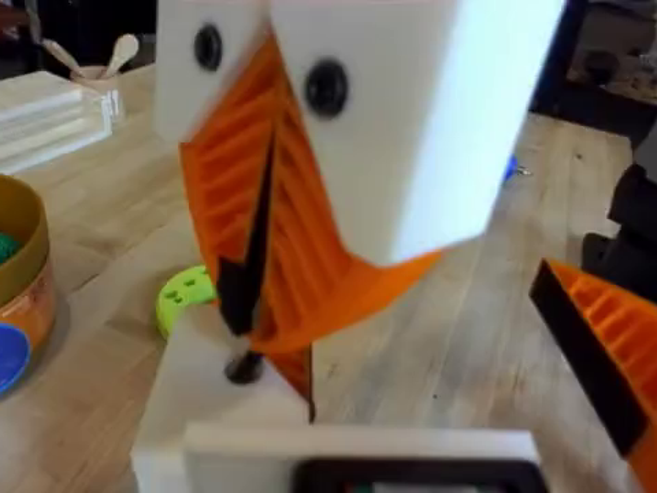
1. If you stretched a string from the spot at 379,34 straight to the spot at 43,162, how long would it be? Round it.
About 58 centimetres
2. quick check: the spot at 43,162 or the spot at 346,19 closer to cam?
The spot at 346,19
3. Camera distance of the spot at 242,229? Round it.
About 14 centimetres
